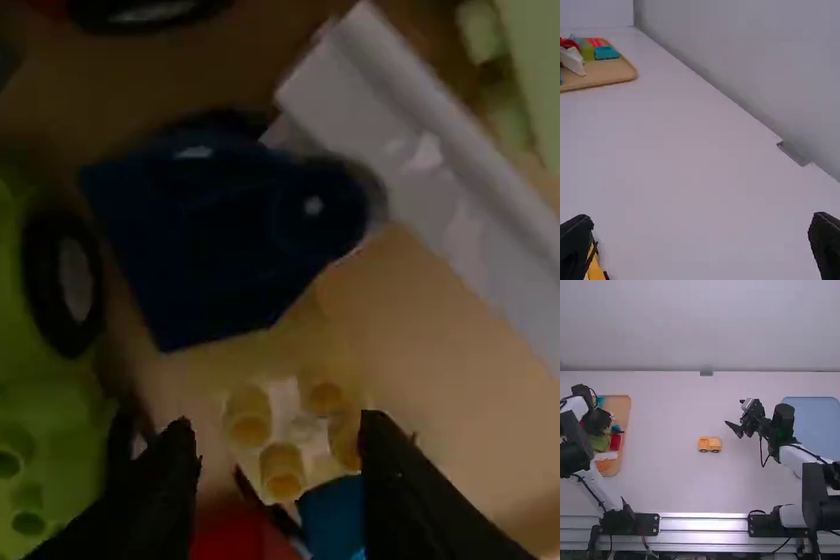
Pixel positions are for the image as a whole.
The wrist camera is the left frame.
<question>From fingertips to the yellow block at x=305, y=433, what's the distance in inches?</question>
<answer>0.3 inches.</answer>
